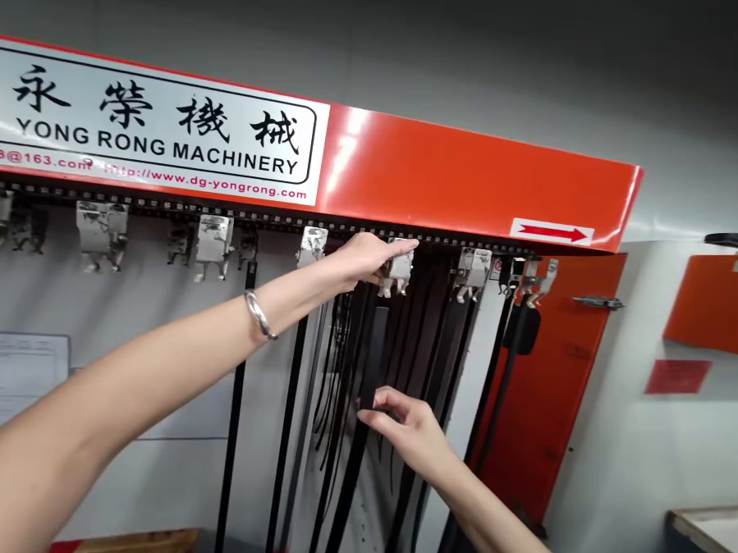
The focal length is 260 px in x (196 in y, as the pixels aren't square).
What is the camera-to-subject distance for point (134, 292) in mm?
489

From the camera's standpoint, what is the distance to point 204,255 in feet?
0.823

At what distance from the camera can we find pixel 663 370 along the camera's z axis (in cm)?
88.4

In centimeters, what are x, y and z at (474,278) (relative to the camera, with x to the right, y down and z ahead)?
(12.8, 0.5, 33.9)

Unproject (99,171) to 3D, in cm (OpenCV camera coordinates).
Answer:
(-26.1, -13.4, 23.7)

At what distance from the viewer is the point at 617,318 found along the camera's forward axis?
90.4 centimetres

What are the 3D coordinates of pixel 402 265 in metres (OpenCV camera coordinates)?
(0.036, -0.016, 0.305)

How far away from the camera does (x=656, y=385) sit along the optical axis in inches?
34.78

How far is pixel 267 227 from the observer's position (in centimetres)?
40.6

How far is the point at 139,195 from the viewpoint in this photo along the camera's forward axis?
263 mm

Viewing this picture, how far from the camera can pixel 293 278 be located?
21.3 cm

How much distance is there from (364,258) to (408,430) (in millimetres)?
233

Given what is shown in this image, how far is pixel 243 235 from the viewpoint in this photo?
41.3 cm
